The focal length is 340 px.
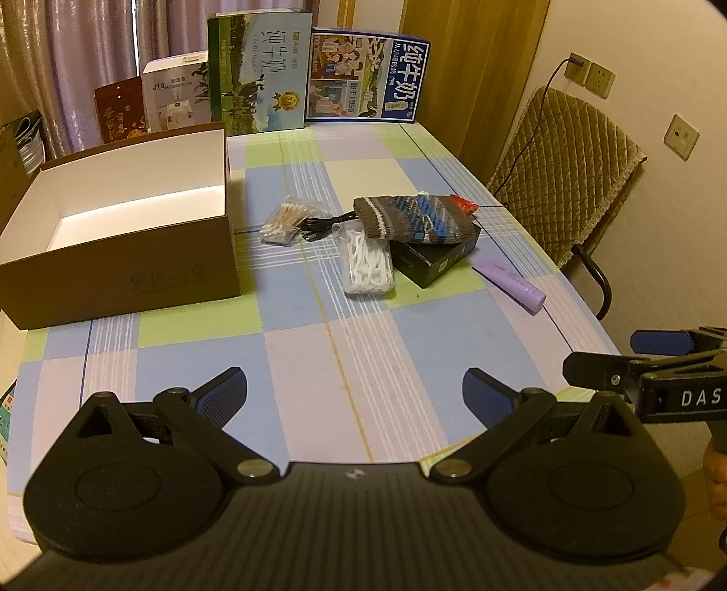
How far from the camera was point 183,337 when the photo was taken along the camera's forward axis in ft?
1.110

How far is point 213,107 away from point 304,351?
1.804ft

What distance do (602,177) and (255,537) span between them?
1.005 meters

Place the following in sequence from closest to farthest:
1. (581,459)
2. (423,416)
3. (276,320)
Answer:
(581,459) → (423,416) → (276,320)

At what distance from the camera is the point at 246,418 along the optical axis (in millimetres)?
291

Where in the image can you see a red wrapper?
[464,205]

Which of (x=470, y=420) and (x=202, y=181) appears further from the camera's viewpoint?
(x=202, y=181)

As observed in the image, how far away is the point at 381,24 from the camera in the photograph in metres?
0.746

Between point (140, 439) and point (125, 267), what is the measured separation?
30.6 centimetres

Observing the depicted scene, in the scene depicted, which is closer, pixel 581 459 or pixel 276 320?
pixel 581 459

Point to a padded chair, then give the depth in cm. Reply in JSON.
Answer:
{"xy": [568, 173], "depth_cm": 80.3}

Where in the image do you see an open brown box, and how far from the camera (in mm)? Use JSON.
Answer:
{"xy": [123, 268], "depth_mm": 295}

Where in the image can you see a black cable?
[318, 225]

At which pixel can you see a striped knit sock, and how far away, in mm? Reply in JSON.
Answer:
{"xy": [411, 218], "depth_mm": 407}

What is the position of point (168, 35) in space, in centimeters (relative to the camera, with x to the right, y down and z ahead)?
(-81.1, -109.5, 98.8)

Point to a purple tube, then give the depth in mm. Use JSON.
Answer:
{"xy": [511, 284], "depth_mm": 427}

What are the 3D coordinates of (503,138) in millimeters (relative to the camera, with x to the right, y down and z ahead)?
(543, -547, 1073)

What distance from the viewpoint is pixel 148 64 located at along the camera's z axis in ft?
1.590

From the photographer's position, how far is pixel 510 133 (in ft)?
3.410

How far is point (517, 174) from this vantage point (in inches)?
38.84

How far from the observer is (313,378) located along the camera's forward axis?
1.081 ft

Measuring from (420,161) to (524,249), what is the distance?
28.5 centimetres

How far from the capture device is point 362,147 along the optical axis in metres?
0.667
